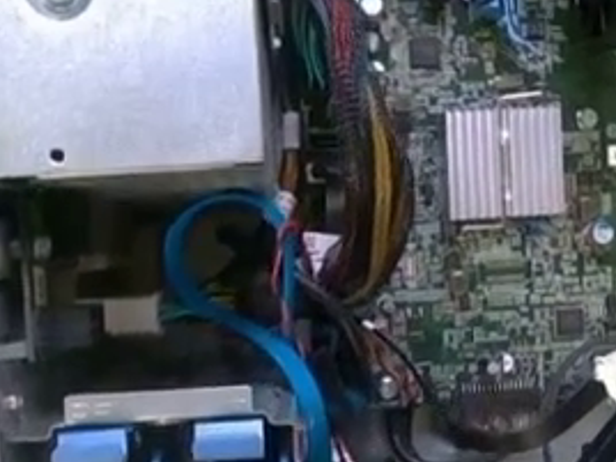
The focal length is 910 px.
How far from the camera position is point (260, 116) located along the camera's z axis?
20.3cm

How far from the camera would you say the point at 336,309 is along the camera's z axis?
0.268 m

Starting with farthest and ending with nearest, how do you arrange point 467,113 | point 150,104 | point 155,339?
point 467,113 > point 155,339 > point 150,104

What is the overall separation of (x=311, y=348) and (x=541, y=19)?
0.531 feet

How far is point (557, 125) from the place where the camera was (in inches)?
13.33

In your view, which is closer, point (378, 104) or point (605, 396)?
point (378, 104)

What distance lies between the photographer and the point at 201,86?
203 mm

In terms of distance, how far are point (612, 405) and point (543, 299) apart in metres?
0.053

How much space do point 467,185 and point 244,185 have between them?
11.8 centimetres

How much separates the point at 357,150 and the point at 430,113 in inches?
3.44

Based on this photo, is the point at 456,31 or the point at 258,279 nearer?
the point at 258,279

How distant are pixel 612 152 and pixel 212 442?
0.213 m

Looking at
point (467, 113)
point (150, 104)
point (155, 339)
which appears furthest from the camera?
point (467, 113)

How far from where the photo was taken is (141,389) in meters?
0.214

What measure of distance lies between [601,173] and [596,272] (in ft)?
0.124

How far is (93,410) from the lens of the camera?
21.0cm

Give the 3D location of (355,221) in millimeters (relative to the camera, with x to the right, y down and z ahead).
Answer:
(14, -2, 276)

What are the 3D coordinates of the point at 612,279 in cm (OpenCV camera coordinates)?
(11.8, 1.9, 34.8)

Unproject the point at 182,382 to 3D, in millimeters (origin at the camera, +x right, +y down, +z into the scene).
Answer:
(-31, 38, 224)

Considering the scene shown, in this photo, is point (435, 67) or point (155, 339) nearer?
point (155, 339)

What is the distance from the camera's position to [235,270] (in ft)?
0.953

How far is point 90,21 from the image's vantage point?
0.203 m

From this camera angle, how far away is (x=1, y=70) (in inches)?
7.93
